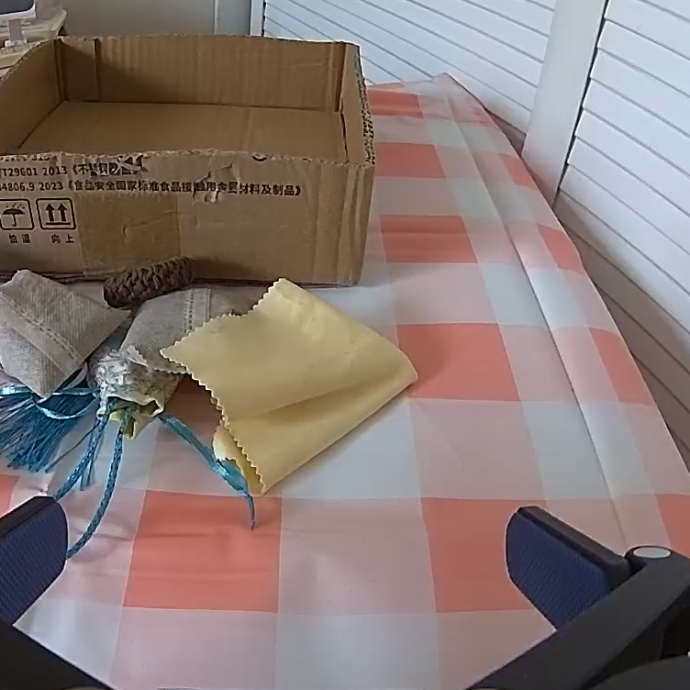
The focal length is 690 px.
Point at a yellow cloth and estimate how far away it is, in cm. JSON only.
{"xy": [304, 377], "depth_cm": 29.0}
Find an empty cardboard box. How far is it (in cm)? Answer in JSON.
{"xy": [148, 203], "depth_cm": 33.9}
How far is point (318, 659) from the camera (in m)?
0.215
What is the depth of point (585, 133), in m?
0.478
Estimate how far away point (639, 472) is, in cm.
28.0
